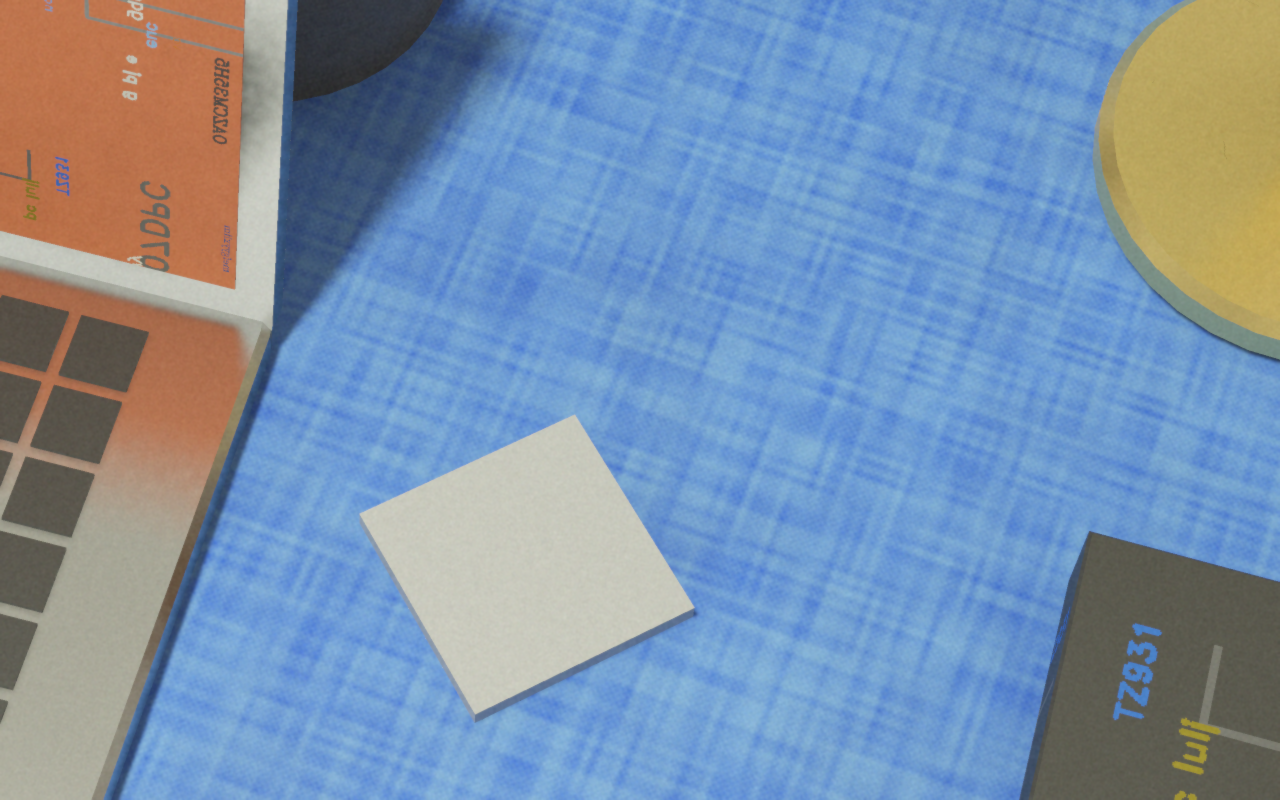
Depth of the tile located at <525, 567> from the viewer? Roughly is fine. Spell it out.
Seventy-three centimetres
distance from camera to the point at <187, 790>? Roughly is fine. Spell it out.
Seventy centimetres
If I drew a straight line from the tile located at <525, 567> to the point at <224, 334>, how long would it be? Roughly is fine. Spell it out.
Nine centimetres
Checking: how far is the point at <274, 314> from my camera right now? Roughly is fine. Spell it out.
Seventy-five centimetres
Would you say the point at <1187, 681> is behind the point at <636, 6>, depth-wise, from the camera's view?
No
